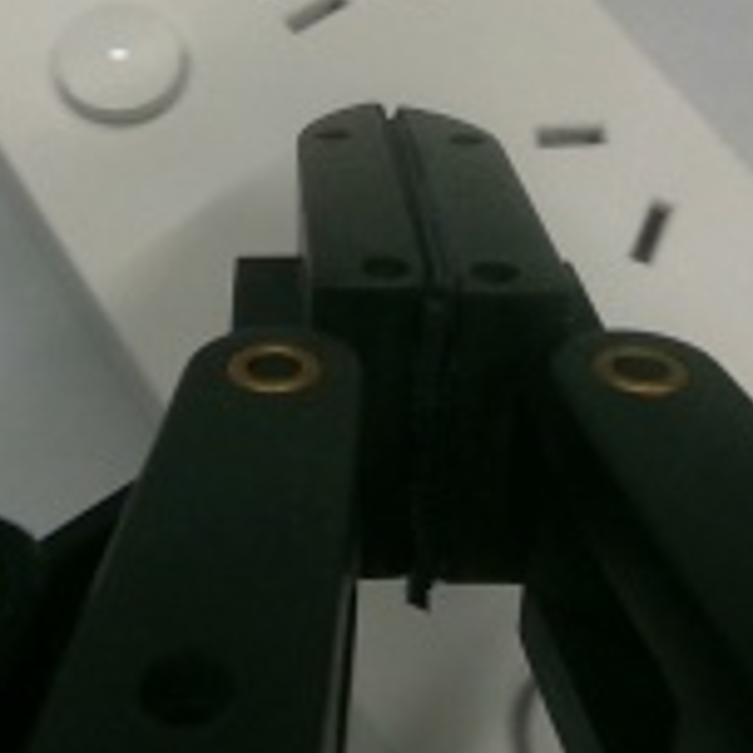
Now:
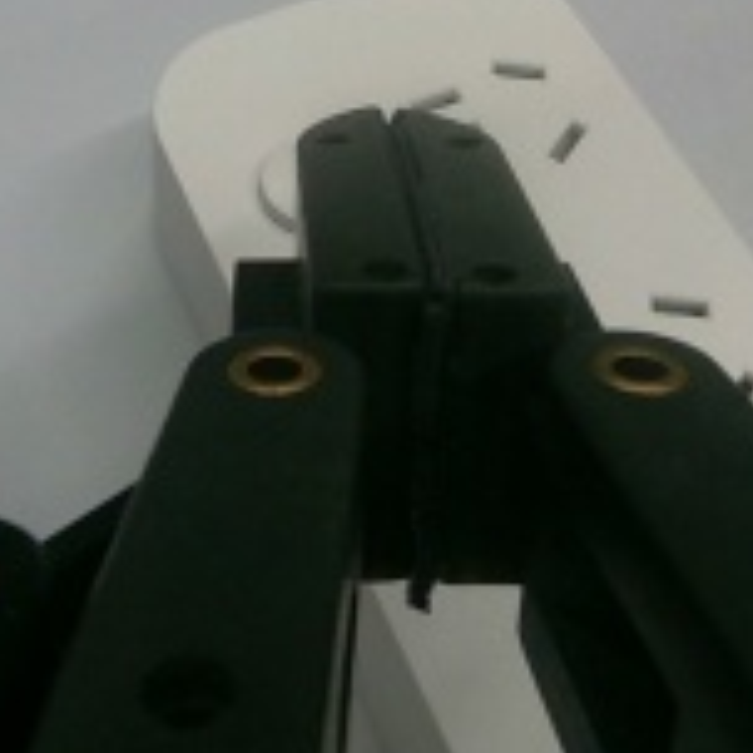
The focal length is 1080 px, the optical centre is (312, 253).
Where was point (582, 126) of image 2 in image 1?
out of view
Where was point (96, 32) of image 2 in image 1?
out of view
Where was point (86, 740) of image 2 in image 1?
on the gripper
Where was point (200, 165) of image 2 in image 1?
out of view
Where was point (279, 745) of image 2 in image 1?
on the gripper
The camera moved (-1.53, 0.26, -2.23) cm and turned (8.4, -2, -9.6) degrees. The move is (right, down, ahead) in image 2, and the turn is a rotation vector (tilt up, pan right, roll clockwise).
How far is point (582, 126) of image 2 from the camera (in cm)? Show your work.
Same point in image 1: out of view, so can't triangulate
Depth by eye ≈ 15.8 cm
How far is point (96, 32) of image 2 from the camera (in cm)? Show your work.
Same point in image 1: out of view, so can't triangulate
Depth by eye ≈ 20.0 cm
